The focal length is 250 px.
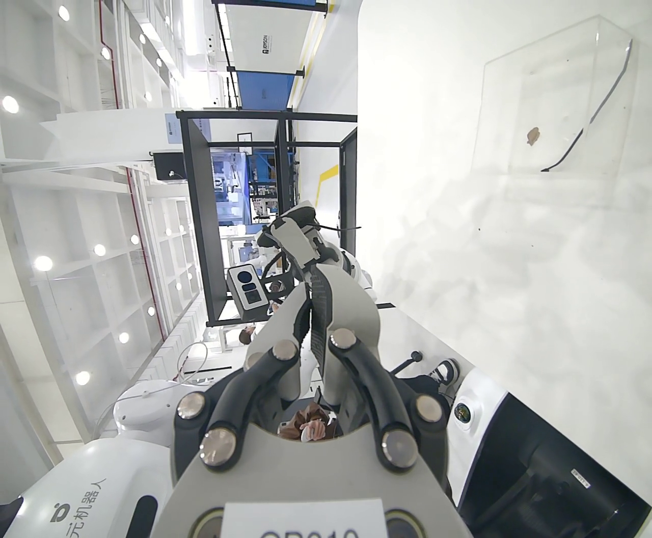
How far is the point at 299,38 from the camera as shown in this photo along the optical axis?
2.648 m

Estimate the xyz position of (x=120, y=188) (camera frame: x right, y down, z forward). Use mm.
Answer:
(-3233, -1289, 3793)

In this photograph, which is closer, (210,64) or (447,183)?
(447,183)

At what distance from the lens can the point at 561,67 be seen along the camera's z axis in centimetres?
16.7

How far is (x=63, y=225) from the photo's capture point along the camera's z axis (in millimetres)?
2832

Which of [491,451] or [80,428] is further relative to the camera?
[80,428]

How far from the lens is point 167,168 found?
130.77 inches

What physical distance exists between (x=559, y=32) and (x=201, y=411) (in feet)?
1.094

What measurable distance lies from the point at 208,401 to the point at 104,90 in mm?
5166

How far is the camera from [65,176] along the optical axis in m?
2.804

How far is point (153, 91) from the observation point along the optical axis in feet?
13.320

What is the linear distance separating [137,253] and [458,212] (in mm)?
5155

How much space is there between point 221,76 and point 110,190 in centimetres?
279.8

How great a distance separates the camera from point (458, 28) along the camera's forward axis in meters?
0.259

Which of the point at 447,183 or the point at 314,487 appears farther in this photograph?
the point at 447,183

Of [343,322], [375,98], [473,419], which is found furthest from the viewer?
[473,419]

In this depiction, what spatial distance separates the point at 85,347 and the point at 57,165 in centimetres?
226.5

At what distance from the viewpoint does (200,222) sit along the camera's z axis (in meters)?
0.857

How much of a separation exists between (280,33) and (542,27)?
3460 mm

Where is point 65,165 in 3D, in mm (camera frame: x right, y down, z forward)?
(-2872, -1164, 2524)

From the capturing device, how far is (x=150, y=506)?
24.5cm

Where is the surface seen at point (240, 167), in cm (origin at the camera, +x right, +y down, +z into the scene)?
(-135.0, -165.8, 403.8)

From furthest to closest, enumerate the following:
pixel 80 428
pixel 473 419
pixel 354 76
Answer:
pixel 80 428, pixel 354 76, pixel 473 419
